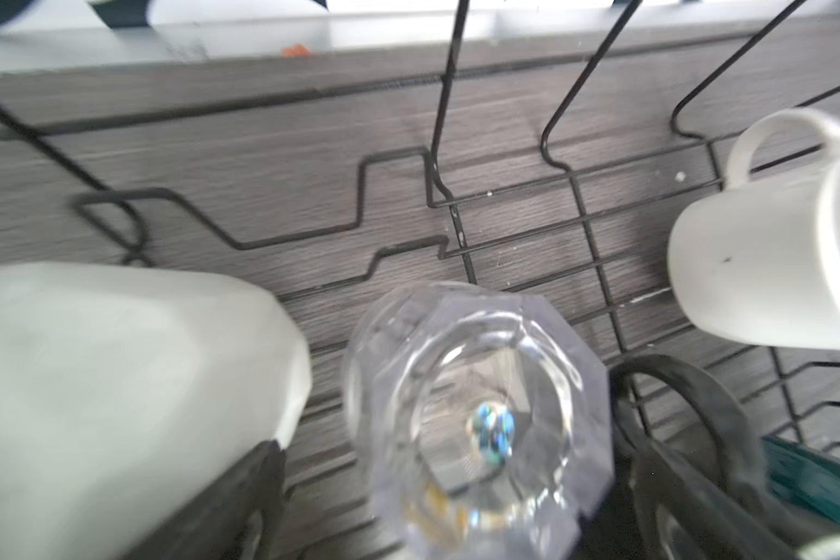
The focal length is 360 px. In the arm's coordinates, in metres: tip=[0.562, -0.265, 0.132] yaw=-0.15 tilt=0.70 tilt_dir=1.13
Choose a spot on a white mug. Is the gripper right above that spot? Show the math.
White mug: at (812, 258)
Where the gripper would land: (452, 466)
Offset right in the picture: about 0.153 m
Offset up in the picture: about 0.059 m
Picture right, in the arm's axes = (cos(yaw), sin(yaw)) = (cos(-0.15), sin(-0.15)) = (0.989, -0.149)
Picture up, in the arm's axes = (-sin(yaw), cos(yaw)) = (0.149, 0.989)
Move = offset right * picture right + offset up * picture up = 0.153 * (0.989, -0.149) + 0.059 * (0.149, 0.989) = (0.160, 0.036) m
Target = tip + move = (0.562, -0.265) + (0.160, 0.036) = (0.722, -0.229) m
Distance to move = sqrt(0.160^2 + 0.036^2) = 0.164 m
Lined up (within 0.02 m)? 0.164 >= 0.02, so no
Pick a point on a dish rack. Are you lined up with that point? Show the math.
Dish rack: at (444, 199)
Where the gripper would land: (452, 466)
Offset right in the picture: about 0.019 m (measured in the arm's xy plane; from this camera angle, the point appears left of the landing spot)
Offset up in the picture: about 0.104 m
Picture right, in the arm's axes = (cos(yaw), sin(yaw)) = (cos(-0.15), sin(-0.15)) = (0.989, -0.149)
Picture up, in the arm's axes = (-sin(yaw), cos(yaw)) = (0.149, 0.989)
Move = offset right * picture right + offset up * picture up = 0.019 * (0.989, -0.149) + 0.104 * (0.149, 0.989) = (0.034, 0.100) m
Target = tip + move = (0.562, -0.265) + (0.034, 0.100) = (0.596, -0.165) m
Distance to move = sqrt(0.034^2 + 0.100^2) = 0.106 m
Lined up (within 0.02 m)? 0.106 >= 0.02, so no
